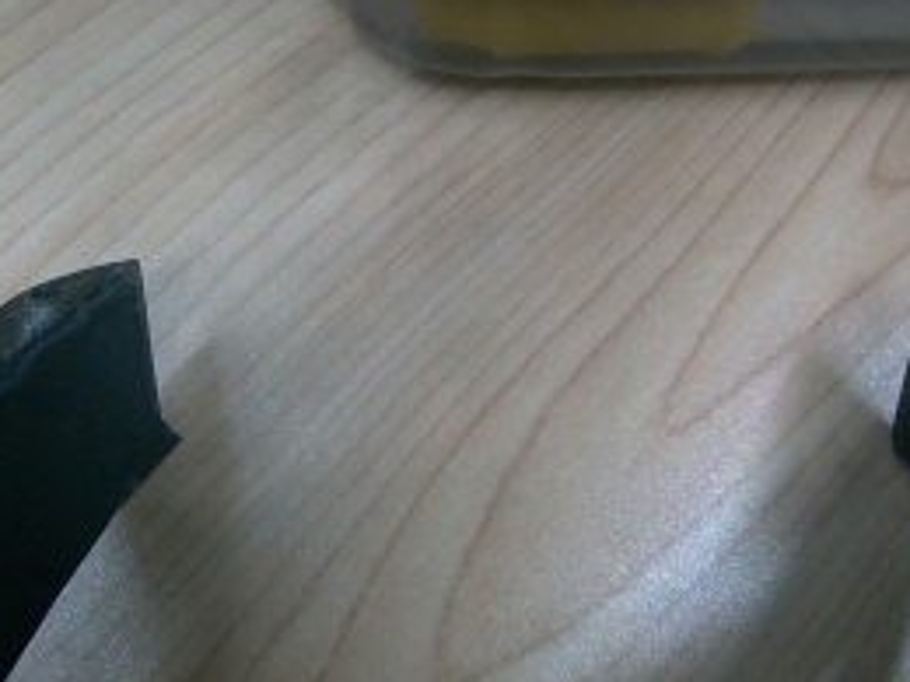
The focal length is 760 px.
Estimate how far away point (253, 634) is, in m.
0.088
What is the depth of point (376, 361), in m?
0.102
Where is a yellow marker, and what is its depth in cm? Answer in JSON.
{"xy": [519, 15], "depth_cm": 10.5}
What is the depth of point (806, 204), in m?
0.112
